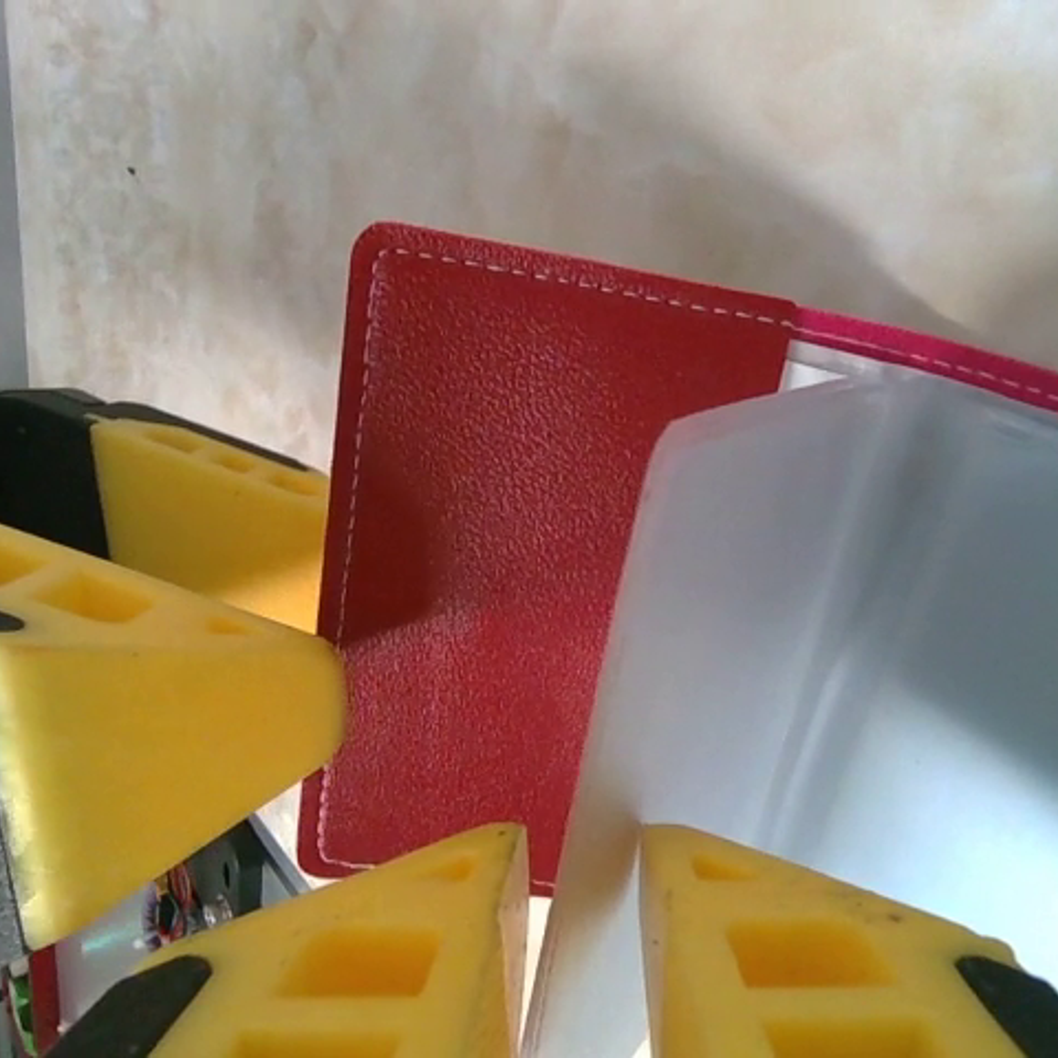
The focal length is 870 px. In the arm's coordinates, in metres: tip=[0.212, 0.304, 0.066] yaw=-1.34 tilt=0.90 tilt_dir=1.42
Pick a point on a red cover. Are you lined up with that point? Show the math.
Red cover: pixel (481, 532)
Where the gripper would land if lowered vertically: (612, 853)
Gap right in the picture ~ -0.034 m
Gap up in the picture ~ 0.032 m
Picture right, in the arm's axes = (cos(yaw), sin(yaw)) = (cos(-1.34), sin(-1.34)) = (0.229, -0.973)
Picture up, in the arm's axes = (-sin(yaw), cos(yaw)) = (0.973, 0.229)
Move = gap right * picture right + gap up * picture up = -0.034 * (0.229, -0.973) + 0.032 * (0.973, 0.229) = (0.023, 0.040) m
Target = tip + move = (0.212, 0.304) + (0.023, 0.040) = (0.235, 0.344) m
Length of the move = sqrt(0.023**2 + 0.040**2) = 0.046 m
Lined up (within 0.02 m)? 0.046 >= 0.02, so no
